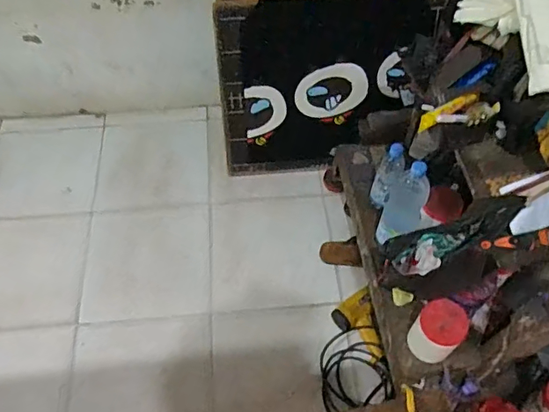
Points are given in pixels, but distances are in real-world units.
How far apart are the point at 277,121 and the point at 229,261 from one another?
1.663 feet

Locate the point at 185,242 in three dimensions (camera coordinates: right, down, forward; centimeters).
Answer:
(-29.8, 12.2, 164.6)

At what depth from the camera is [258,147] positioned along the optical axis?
1753mm

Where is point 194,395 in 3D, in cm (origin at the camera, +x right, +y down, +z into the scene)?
(-22.8, 54.2, 140.7)

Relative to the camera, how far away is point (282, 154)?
176.0 centimetres

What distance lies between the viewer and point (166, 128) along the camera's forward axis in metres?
1.787

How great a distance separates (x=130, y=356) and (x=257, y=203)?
0.672 m

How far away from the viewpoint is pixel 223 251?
5.507 ft

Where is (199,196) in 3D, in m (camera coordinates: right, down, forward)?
(-0.266, -0.033, 1.739)

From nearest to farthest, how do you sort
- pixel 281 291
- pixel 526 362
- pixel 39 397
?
pixel 526 362, pixel 39 397, pixel 281 291

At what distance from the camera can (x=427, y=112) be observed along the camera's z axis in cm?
90.7

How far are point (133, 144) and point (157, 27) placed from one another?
42.2 cm

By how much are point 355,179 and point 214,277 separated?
0.559 meters

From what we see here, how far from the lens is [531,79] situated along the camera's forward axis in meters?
0.829

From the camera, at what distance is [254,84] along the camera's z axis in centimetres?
162.5

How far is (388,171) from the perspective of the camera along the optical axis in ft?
4.267

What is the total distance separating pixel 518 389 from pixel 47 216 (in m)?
1.563

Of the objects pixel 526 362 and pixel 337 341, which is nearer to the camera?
pixel 526 362

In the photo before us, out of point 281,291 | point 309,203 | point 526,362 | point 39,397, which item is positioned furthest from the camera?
point 309,203

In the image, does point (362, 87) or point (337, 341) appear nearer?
point (337, 341)

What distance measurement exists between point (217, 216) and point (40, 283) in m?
0.644

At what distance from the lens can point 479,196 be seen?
3.100 feet
